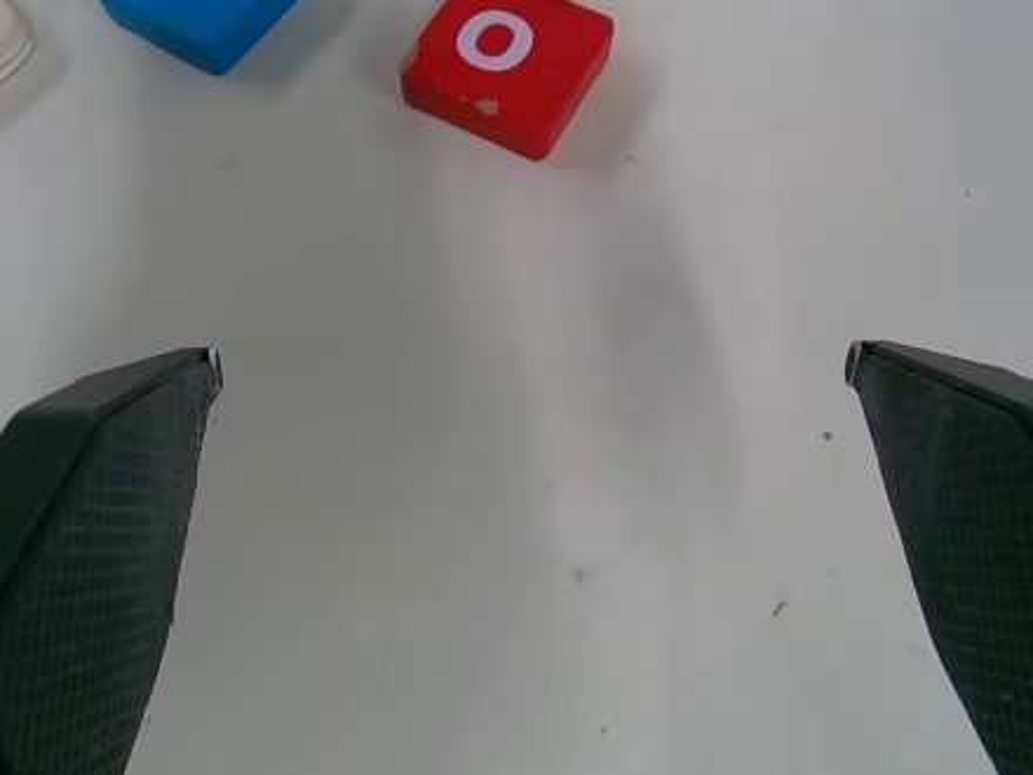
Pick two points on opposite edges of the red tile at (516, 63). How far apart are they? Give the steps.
Physical span ~ 3.4 cm
Edges: (427, 23), (585, 95)
Span in pixels = sqrt((585 - 427)**2 + (95 - 23)**2) = 174 px
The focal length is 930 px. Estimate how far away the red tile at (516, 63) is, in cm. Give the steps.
Depth = focal length * physical span / span in pixels = 930 * 3.4 / 174 = 18.2 cm
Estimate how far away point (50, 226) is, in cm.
17.1
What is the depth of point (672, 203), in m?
0.175
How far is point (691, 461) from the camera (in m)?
0.152
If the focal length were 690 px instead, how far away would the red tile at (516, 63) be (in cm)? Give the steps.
Depth = focal length * physical span / span in pixels = 690 * 3.4 / 174 = 13.5 cm
